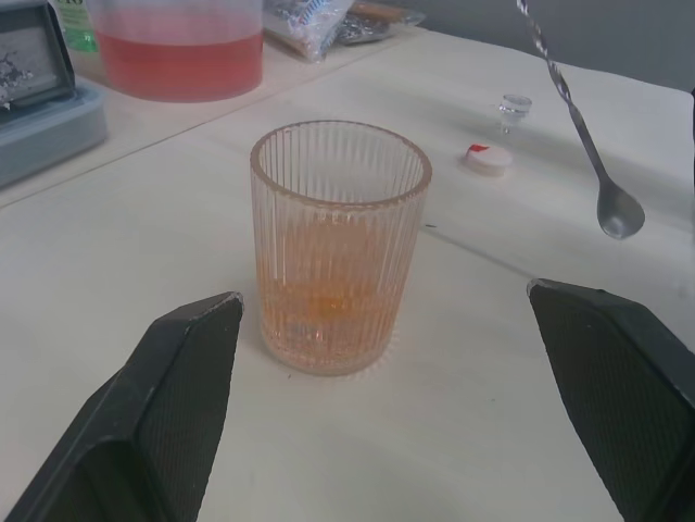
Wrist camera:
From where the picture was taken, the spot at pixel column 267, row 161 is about 6.7in away.
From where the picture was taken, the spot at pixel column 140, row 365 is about 2.5in away.
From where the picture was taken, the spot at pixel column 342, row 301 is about 6.8in away.
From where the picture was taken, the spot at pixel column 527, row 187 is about 14.0in away.
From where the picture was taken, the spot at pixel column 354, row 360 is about 7.8in away.
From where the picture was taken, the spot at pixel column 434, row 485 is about 6.6in away.
